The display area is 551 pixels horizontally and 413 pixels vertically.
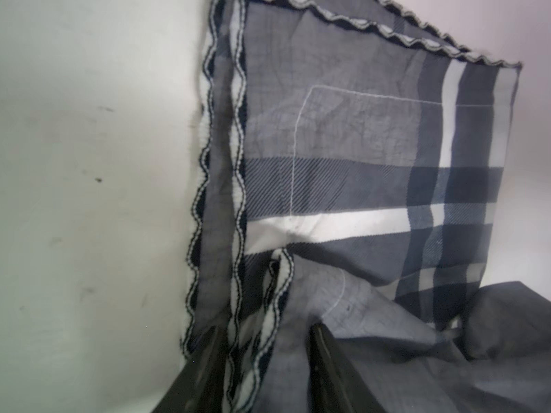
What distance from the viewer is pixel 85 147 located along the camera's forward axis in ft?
0.227

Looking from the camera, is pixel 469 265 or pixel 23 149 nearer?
pixel 23 149

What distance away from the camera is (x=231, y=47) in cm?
8.2

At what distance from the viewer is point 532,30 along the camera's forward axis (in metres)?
0.174

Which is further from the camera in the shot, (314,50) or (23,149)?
(314,50)

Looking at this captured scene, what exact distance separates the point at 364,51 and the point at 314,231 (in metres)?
0.079

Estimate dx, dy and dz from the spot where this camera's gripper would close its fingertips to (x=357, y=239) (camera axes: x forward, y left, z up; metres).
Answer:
(0.023, -0.044, 0.034)

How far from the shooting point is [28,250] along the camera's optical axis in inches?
2.61

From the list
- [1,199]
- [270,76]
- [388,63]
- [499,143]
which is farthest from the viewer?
[499,143]

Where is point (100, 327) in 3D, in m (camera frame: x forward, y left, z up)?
(0.077, 0.059, -0.038)

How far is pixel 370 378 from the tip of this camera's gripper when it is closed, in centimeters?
4.7

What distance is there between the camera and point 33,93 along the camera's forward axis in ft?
0.205

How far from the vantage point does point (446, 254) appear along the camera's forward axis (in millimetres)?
153

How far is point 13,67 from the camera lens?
2.36 inches

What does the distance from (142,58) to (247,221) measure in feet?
0.207

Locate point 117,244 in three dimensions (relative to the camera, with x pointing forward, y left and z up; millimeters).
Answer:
(76, 53, -12)

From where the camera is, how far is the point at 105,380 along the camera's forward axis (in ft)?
0.260

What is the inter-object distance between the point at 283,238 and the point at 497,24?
0.629 feet

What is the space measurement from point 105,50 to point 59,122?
0.025 metres

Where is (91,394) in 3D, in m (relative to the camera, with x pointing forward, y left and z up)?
(0.078, 0.063, -0.060)

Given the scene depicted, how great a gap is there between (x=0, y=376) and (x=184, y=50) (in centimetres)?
11.0

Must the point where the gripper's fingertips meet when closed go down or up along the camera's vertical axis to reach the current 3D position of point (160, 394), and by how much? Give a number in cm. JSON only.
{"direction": "down", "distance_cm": 1.8}

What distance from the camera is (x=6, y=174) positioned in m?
0.062

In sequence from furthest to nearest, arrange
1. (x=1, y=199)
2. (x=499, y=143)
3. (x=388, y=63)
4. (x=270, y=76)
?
(x=499, y=143) → (x=388, y=63) → (x=270, y=76) → (x=1, y=199)

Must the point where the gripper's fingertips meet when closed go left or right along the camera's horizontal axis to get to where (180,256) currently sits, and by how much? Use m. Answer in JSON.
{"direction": "left", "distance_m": 0.033}

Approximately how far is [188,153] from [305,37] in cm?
6.3

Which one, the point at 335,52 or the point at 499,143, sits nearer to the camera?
the point at 335,52
